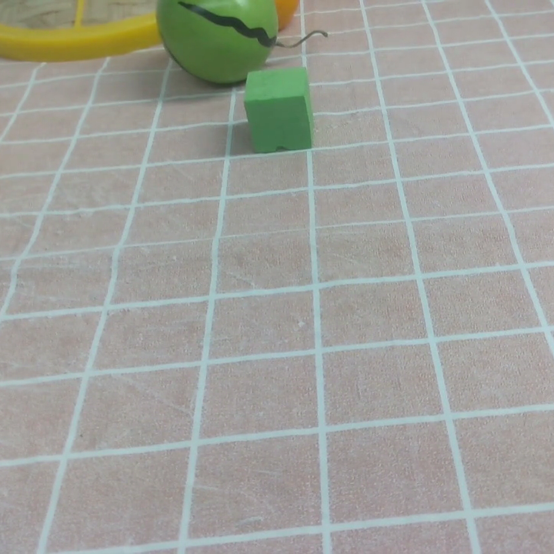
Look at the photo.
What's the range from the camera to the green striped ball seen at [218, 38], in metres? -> 0.440 metres
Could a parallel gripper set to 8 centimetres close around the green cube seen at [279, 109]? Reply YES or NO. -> YES
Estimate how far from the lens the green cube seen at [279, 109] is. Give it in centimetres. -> 39.6 centimetres
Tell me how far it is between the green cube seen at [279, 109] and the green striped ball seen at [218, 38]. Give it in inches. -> 3.3 inches
